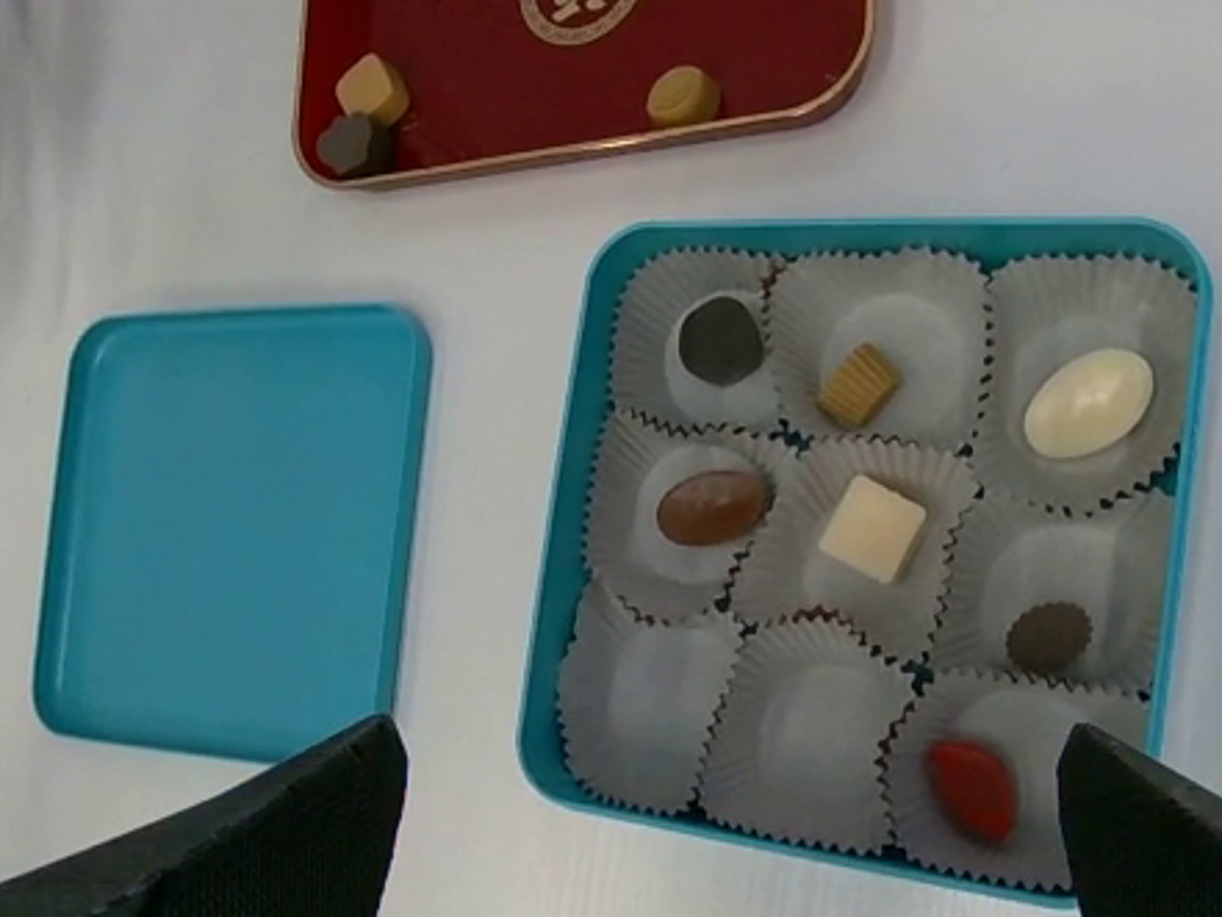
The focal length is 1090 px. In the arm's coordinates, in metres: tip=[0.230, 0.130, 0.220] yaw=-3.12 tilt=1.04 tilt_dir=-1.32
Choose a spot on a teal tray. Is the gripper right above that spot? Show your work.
Teal tray: at (993, 239)
Spot straight below the gripper: (967, 747)
Offset right in the image ~ 0.015 m
Offset up in the image ~ 0.147 m
Image right, in the arm's axes = (cos(yaw), sin(yaw)) = (cos(-3.12), sin(-3.12)) = (-1.000, -0.022)
Image up, in the arm's axes = (-sin(yaw), cos(yaw)) = (0.022, -1.000)
Move = offset right * image right + offset up * image up = 0.015 * (-1.000, -0.022) + 0.147 * (0.022, -1.000) = (-0.012, -0.147) m
Target = tip + move = (0.230, 0.130) + (-0.012, -0.147) = (0.218, -0.017) m
Distance to move = sqrt((-0.012)**2 + (-0.147)**2) = 0.147 m
Lined up (within 0.02 m)? 0.147 >= 0.02, so no
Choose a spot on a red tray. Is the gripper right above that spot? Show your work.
Red tray: at (530, 51)
Spot straight below the gripper: (967, 747)
Offset right in the image ~ -0.164 m
Offset up in the image ~ 0.269 m
Image right, in the arm's axes = (cos(yaw), sin(yaw)) = (cos(-3.12), sin(-3.12)) = (-1.000, -0.022)
Image up, in the arm's axes = (-sin(yaw), cos(yaw)) = (0.022, -1.000)
Move = offset right * image right + offset up * image up = -0.164 * (-1.000, -0.022) + 0.269 * (0.022, -1.000) = (0.170, -0.265) m
Target = tip + move = (0.230, 0.130) + (0.170, -0.265) = (0.400, -0.135) m
Distance to move = sqrt(0.170**2 + (-0.265)**2) = 0.315 m
Lined up (within 0.02 m)? 0.315 >= 0.02, so no
